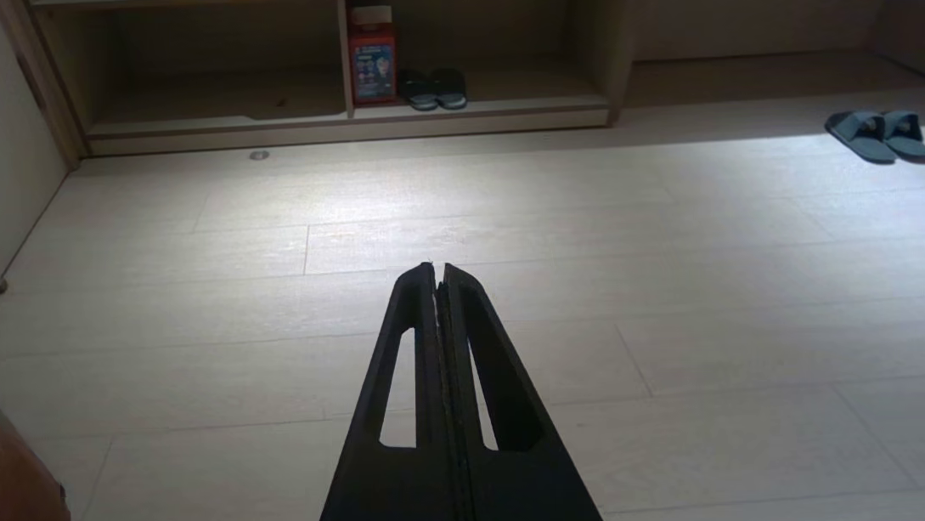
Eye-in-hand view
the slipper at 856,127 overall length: 0.6 feet.
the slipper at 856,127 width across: 0.4 feet.
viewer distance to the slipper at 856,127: 5.2 feet.
